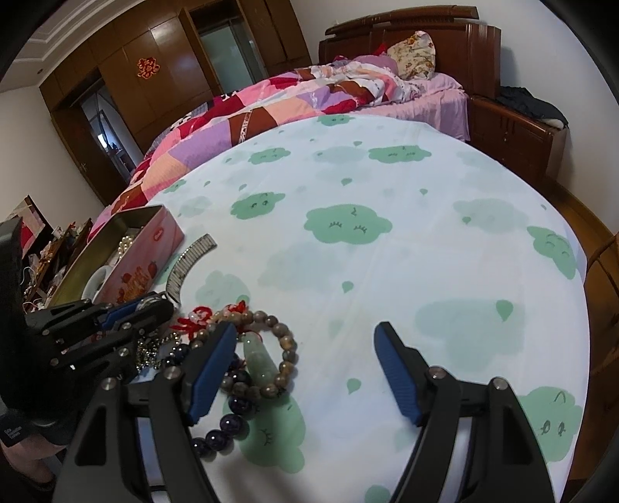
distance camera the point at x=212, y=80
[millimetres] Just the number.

2069

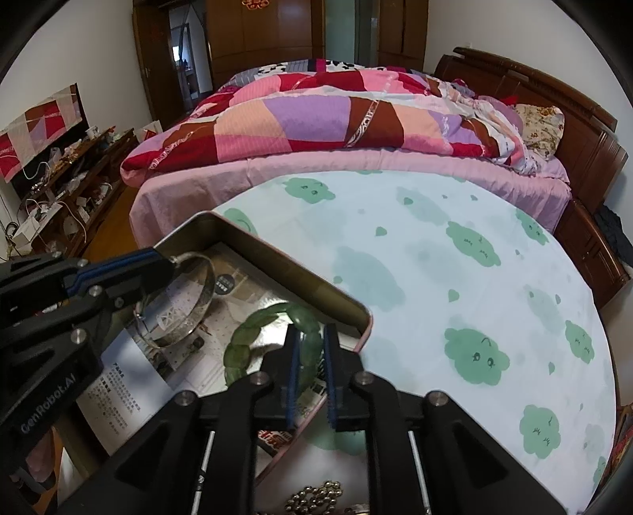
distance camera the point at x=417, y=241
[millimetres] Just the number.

213

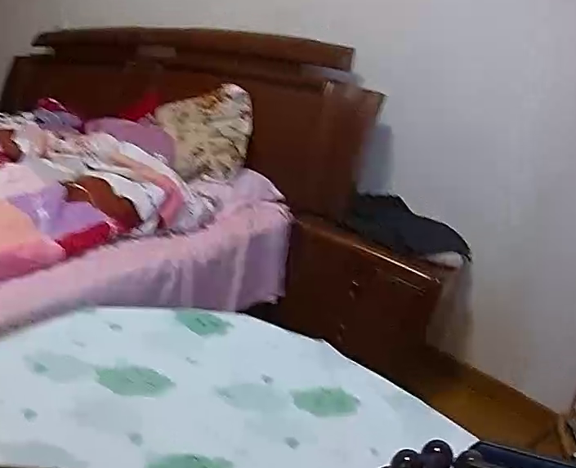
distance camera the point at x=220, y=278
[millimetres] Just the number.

1348

